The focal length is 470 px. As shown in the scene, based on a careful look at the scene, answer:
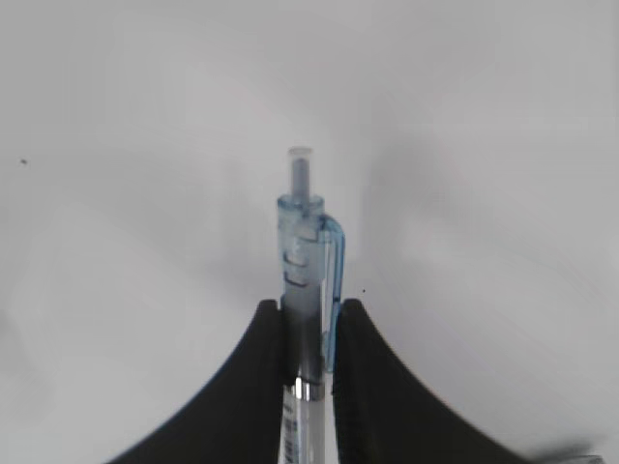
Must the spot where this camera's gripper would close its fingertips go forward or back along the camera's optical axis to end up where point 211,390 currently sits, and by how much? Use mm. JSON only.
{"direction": "back", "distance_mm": 42}

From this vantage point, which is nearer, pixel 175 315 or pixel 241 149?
pixel 241 149

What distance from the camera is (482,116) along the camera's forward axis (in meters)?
0.166

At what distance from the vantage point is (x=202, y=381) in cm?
20.4

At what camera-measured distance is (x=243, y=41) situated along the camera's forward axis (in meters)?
0.166

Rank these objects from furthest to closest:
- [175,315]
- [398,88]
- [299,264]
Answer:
[175,315] → [398,88] → [299,264]

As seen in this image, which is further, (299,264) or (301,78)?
(301,78)

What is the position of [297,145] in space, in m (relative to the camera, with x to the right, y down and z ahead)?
(-0.005, -0.025, 0.174)

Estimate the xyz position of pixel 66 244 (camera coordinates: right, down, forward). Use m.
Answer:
(-0.100, 0.012, 0.194)

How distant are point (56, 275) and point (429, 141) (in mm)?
159

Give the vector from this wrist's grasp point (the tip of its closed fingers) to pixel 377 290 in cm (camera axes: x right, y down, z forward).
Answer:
(2.7, 0.5, 6.5)

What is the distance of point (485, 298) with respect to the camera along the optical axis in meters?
0.183

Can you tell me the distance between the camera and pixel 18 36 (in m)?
0.173

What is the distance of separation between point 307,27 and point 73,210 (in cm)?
11.5

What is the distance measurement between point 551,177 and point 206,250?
0.431 ft

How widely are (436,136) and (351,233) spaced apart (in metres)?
0.047

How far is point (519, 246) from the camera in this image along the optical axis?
0.177m

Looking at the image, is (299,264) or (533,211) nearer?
(299,264)

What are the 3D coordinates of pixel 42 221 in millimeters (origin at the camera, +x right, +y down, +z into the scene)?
(-108, 3, 193)

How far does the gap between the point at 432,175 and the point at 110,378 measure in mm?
162

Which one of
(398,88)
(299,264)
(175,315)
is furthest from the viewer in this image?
(175,315)

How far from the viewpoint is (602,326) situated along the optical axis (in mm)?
182

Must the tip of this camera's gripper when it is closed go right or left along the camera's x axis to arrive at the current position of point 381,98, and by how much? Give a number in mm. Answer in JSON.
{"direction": "right", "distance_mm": 26}

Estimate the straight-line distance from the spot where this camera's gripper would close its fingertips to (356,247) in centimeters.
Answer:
6.5

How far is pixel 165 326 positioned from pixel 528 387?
0.148 m

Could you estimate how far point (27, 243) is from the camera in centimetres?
19.6

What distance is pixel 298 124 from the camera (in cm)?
17.2
